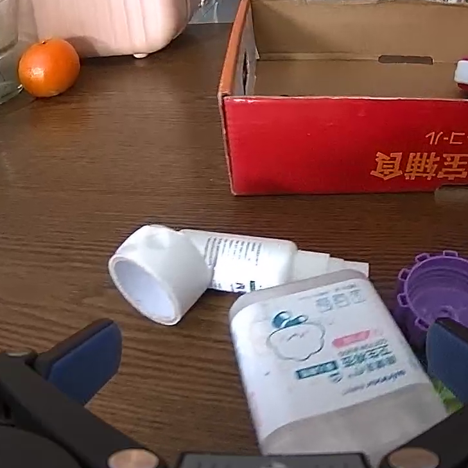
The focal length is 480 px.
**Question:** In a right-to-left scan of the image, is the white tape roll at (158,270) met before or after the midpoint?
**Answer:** after

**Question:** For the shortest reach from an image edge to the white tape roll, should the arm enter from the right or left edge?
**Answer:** left

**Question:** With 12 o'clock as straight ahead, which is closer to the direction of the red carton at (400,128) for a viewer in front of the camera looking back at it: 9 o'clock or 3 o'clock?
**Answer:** 9 o'clock

